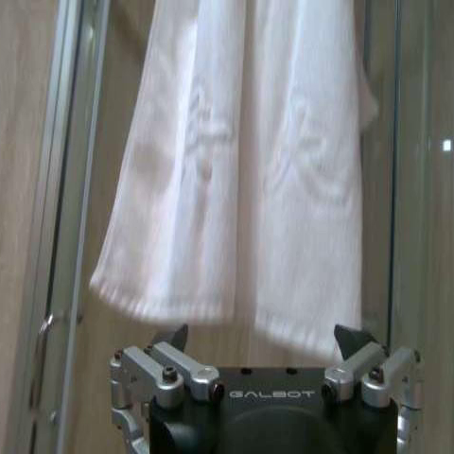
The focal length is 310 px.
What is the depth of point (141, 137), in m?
0.381
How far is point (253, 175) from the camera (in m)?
0.356
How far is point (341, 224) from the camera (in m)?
0.307
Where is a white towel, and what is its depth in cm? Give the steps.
Pixel: (234, 170)
Edge pixels: (129, 133), (361, 186)
Apparent size = √((361 − 129)² + (186 − 133)²) = 238 px
True size ≈ 26.9 cm
Distance = focal length × true size ÷ apparent size = 310 × 26.9 ÷ 238 = 35.0 cm
